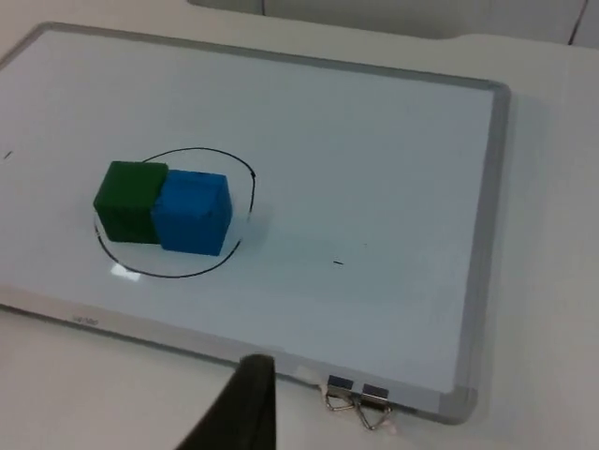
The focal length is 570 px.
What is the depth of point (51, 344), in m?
0.439
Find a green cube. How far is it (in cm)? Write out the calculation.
Pixel: (128, 200)
Edge pixels: (123, 241), (134, 162)
Span in the image = sqrt((134 - 123)^2 + (241 - 162)^2) = 80 px
Actual span ≈ 6.8 cm
Depth = focal length * actual span / span in the image = 570 * 6.8 / 80 = 48.5 cm
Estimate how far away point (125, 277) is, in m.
0.474
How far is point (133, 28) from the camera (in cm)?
73.5
